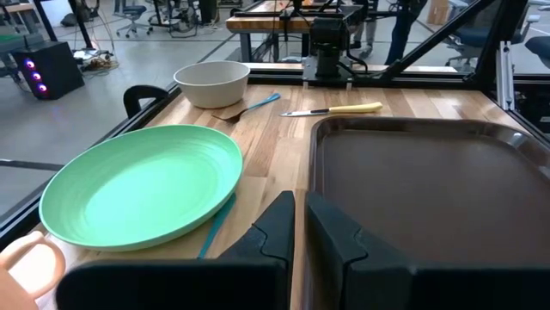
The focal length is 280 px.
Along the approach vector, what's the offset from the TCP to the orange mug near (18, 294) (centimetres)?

Something like 8.1 cm.

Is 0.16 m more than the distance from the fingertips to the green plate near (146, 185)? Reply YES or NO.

NO.

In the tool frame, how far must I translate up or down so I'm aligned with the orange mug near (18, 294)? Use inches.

In the gripper frame, the vertical correction needed to align with the orange mug near (18, 294) is 5.2 in down.

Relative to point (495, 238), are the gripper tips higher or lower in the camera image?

The gripper tips are higher in the camera image.

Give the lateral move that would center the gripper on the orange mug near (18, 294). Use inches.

8.9 in to the left, roughly.

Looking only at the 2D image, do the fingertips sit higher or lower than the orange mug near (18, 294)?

In the 2D image, the fingertips appear higher than the orange mug near (18, 294).

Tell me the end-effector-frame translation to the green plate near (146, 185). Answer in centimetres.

Move 20.6 cm to the left, 12.6 cm down and 27.8 cm forward.

